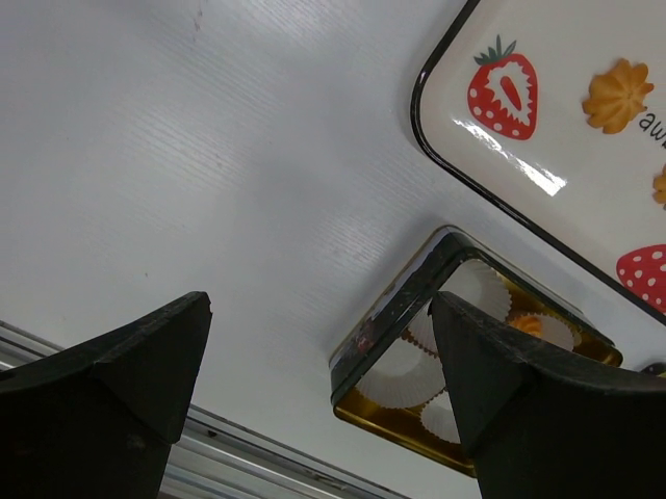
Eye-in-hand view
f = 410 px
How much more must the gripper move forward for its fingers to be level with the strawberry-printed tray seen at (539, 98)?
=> about 0.169 meters
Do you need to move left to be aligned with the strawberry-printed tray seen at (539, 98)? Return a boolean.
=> false
